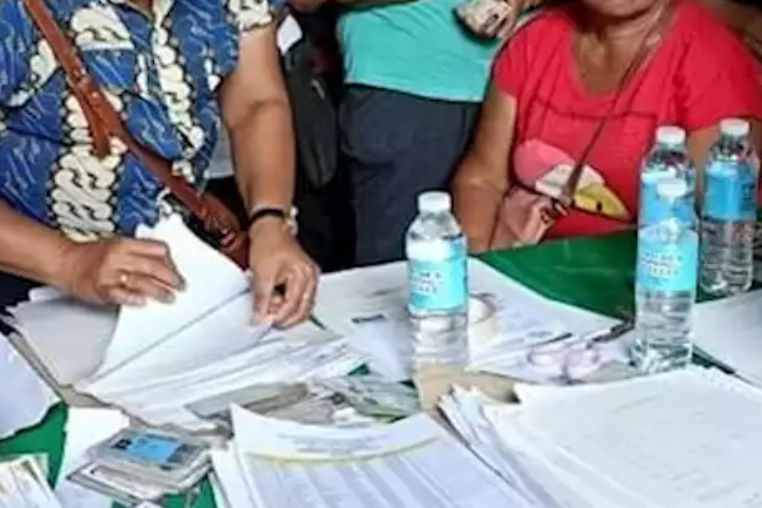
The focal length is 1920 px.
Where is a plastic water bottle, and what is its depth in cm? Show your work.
Position in the image: (664, 256)
Opposite edges: (658, 371), (671, 127)
Size in pixels = sqrt((671 - 658)**2 + (371 - 127)**2) = 244 px
Actual size ~ 24.6 cm
Depth = focal length * actual size / size in pixels = 1920 * 24.6 / 244 = 193.6 cm
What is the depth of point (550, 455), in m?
1.730
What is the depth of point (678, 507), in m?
1.659
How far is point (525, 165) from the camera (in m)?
2.511
